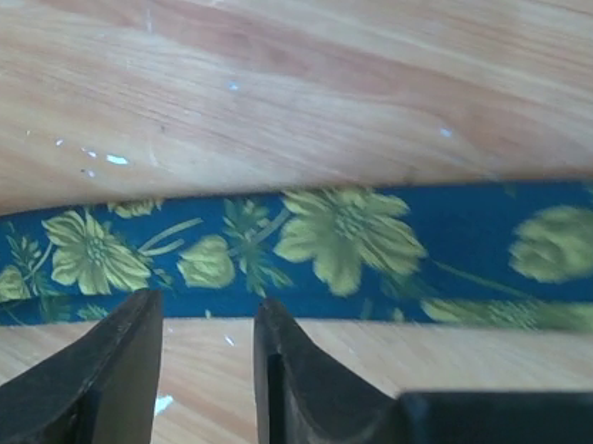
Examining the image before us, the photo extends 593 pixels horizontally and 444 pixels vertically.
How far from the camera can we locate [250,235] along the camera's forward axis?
0.649 ft

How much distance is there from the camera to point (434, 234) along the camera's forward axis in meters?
0.180

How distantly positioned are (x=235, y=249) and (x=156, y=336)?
71 mm

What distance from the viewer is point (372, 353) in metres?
0.211

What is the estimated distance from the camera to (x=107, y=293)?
22.3 cm

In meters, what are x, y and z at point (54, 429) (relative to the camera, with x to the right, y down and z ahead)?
(-0.026, 0.023, 0.064)

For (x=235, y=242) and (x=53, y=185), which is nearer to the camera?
(x=235, y=242)

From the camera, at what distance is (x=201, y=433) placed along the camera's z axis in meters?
0.242

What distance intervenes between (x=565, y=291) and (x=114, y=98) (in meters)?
0.158

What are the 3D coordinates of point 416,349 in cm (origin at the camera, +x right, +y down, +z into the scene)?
(3.9, 4.2, 20.6)

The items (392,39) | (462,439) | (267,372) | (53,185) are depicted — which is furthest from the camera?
(53,185)

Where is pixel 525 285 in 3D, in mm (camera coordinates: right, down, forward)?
(63, 18, 179)

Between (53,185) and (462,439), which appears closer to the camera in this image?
(462,439)

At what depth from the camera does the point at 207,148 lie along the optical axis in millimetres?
210

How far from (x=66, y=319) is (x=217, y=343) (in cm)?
6.3

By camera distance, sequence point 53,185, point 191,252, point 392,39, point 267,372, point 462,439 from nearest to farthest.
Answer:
point 462,439, point 267,372, point 392,39, point 191,252, point 53,185

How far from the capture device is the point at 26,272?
0.230 m

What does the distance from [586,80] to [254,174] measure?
10.0 cm

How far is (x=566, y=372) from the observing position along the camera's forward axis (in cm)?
19.4

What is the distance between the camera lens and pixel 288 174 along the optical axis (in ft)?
0.668

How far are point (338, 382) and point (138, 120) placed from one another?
153 mm

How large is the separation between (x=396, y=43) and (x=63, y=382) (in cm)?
13.9

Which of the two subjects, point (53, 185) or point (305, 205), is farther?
point (53, 185)
